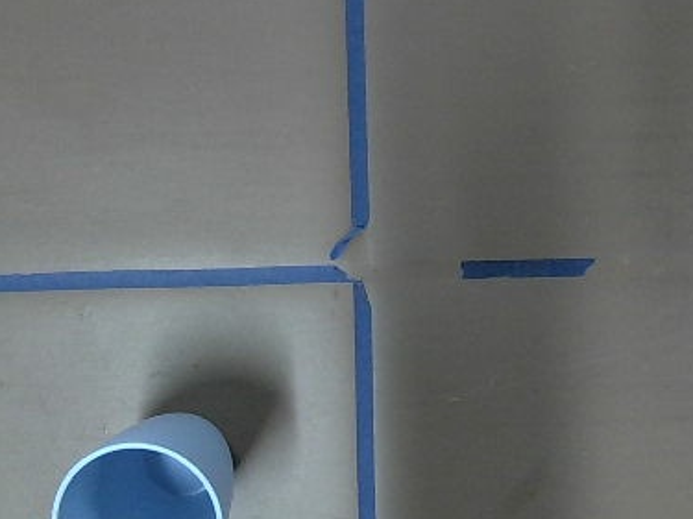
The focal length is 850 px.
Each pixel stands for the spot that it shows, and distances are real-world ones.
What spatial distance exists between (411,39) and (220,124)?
11.4 cm

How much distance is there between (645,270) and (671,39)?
0.414 ft

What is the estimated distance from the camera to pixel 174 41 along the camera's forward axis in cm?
47.2

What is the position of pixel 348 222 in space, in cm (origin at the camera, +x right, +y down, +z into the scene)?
(0.1, -2.1, 47.9)

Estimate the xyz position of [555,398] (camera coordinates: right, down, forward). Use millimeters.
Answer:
(120, 79, 485)

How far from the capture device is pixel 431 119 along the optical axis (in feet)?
1.552

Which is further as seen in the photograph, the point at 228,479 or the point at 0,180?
the point at 0,180

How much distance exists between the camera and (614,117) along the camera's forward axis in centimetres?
47.1

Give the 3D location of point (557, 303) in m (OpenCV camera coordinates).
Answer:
(0.119, 0.025, 0.480)

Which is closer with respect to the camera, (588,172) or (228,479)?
(228,479)

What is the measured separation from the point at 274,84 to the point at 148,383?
0.184 metres

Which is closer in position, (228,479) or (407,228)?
(228,479)

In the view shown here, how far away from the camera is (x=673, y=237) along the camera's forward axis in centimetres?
47.6

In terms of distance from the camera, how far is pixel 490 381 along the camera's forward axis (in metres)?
0.485

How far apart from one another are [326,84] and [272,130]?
3.9 cm

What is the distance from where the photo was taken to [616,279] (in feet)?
1.570

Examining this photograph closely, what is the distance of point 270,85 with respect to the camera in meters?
0.473

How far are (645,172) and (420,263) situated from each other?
0.134 m

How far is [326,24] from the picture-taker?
470 mm

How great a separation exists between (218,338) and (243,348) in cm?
1.5

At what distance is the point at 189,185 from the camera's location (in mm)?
479
